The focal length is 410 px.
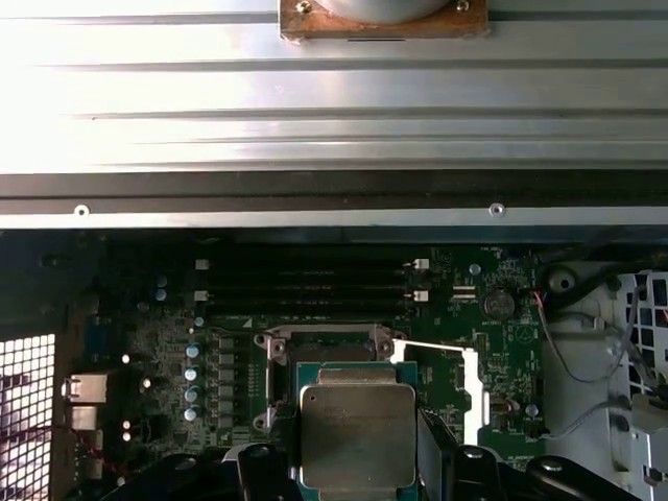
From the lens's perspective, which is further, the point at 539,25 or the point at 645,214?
the point at 539,25

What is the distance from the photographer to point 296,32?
311 mm

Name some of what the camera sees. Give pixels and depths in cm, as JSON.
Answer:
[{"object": "cpu cover", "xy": [472, 379], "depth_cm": 22.7}]

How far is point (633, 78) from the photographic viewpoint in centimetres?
31.0

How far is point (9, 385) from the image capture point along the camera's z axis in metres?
0.215

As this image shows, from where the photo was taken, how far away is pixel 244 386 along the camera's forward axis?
276mm

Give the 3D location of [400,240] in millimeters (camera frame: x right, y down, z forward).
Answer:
(44, -10, 273)

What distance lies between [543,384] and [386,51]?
0.866 feet

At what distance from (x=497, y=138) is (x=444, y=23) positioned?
0.095 meters

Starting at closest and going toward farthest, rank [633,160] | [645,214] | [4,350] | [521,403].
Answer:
[645,214] → [4,350] → [521,403] → [633,160]

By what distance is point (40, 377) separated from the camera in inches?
9.21

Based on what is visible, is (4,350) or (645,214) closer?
(645,214)

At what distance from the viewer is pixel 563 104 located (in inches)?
12.19

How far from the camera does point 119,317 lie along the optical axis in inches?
11.06

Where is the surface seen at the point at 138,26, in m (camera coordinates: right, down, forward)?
(-0.155, -0.180, 0.322)

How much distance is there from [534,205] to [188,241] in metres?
0.218

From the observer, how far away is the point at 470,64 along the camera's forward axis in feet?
1.027

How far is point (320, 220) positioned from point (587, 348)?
0.831 feet
